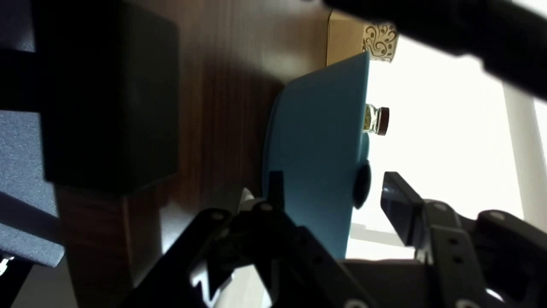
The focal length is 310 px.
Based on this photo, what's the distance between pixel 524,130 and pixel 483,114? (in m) Pixel 524,130 and pixel 483,114 sit about 0.139 m from each other.
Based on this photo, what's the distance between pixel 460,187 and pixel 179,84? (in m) Pixel 460,187 and pixel 179,84 sit about 1.172 m from each other.
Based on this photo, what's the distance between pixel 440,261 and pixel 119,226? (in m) Pixel 440,261 and pixel 119,226 sit about 0.091 m from each other.
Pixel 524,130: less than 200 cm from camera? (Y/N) Y
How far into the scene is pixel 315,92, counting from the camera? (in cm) Along the camera's viewing axis, pixel 315,92 is 21.4 cm out.
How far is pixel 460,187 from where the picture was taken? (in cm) The depth of pixel 460,187 is 106.7 cm.
